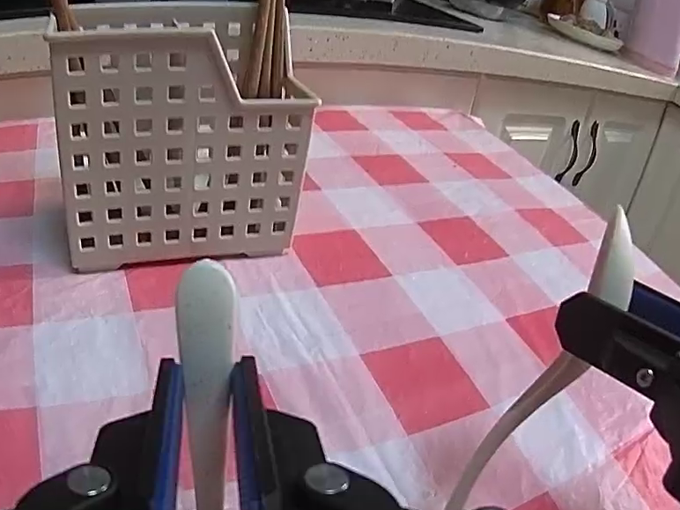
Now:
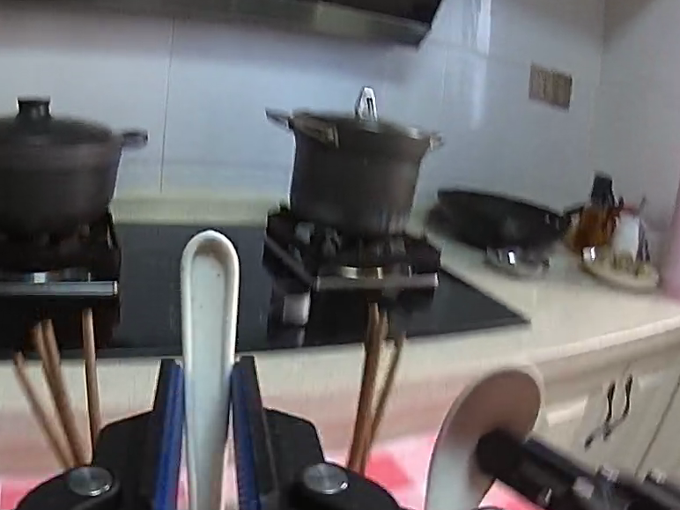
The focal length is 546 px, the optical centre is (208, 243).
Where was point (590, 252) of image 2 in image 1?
[555, 16]
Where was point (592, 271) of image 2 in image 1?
[555, 28]
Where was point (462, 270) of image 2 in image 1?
[421, 0]
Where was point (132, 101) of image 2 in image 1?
out of view
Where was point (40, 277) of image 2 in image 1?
out of view
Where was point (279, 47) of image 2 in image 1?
out of view
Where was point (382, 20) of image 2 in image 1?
out of view
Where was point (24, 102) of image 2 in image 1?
out of view
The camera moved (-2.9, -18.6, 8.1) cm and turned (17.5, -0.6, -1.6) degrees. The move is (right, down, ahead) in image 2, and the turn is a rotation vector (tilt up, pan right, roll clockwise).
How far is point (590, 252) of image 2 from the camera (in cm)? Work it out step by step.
In image 1: (555, 16)
Lens distortion: too large to triangulate
Depth ≈ 92.8 cm
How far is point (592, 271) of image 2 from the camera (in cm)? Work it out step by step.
In image 1: (555, 28)
Lens distortion: too large to triangulate
Depth ≈ 86.5 cm
